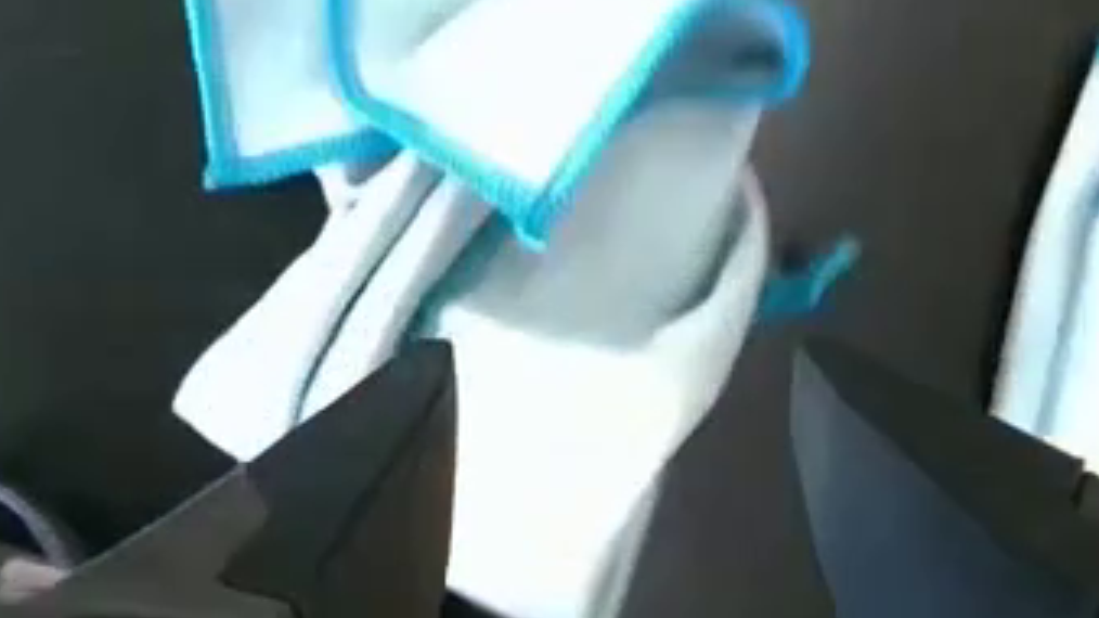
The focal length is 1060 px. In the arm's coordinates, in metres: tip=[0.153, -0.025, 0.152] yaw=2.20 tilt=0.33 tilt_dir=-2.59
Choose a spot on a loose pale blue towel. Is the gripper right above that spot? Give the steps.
Loose pale blue towel: pixel (456, 190)
Where the gripper would land: (574, 286)
Error right in the picture ≈ -0.023 m
Error up in the picture ≈ 0.019 m
Picture right, in the arm's axes = (cos(yaw), sin(yaw)) = (cos(2.20), sin(2.20)) = (-0.589, 0.808)
Picture up, in the arm's axes = (-sin(yaw), cos(yaw)) = (-0.808, -0.589)
Move = error right × picture right + error up × picture up = -0.023 × (-0.589, 0.808) + 0.019 × (-0.808, -0.589) = (-0.002, -0.030) m
Target = tip + move = (0.153, -0.025) + (-0.002, -0.030) = (0.151, -0.055) m
Length of the move = √((-0.002)² + (-0.030)²) = 0.030 m
Lined up (within 0.02 m)? 0.030 ≥ 0.02, so no
